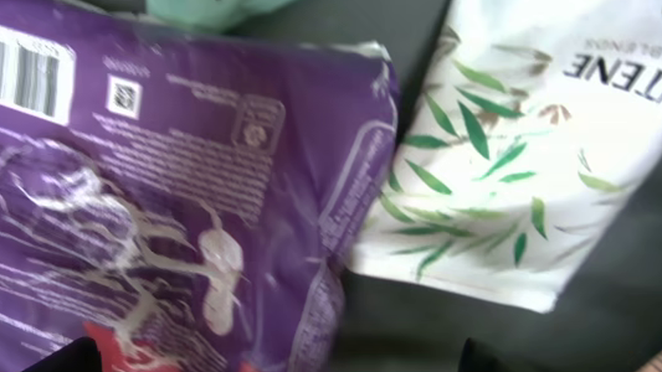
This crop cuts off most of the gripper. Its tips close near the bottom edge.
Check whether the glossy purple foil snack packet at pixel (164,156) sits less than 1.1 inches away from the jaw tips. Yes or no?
no
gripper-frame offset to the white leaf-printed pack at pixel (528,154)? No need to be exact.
6 centimetres to the right / 4 centimetres up / 2 centimetres forward
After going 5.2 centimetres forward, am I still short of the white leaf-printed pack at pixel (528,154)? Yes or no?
no
